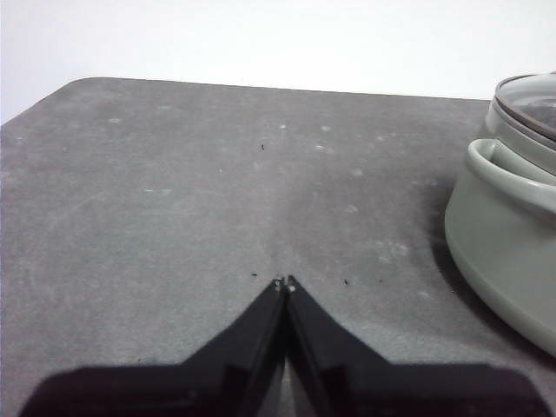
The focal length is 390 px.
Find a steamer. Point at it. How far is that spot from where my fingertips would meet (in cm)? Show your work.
Where the fingertips would meet: at (284, 288), depth ≈ 13.3 cm
Steamer: at (508, 234), depth ≈ 24.2 cm
Forward = object depth - fingertip depth = 24.2 - 13.3 = 10.9 cm
Right of the fingertips ≈ 13.7 cm
Down from the fingertips ≈ -1.1 cm
Total distance = √(forward² + right² + down²) = √(10.9² + 13.7² + (-1.1)²) = 17.5 cm
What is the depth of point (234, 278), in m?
0.30
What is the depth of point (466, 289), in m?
0.31
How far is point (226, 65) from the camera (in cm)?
72.1
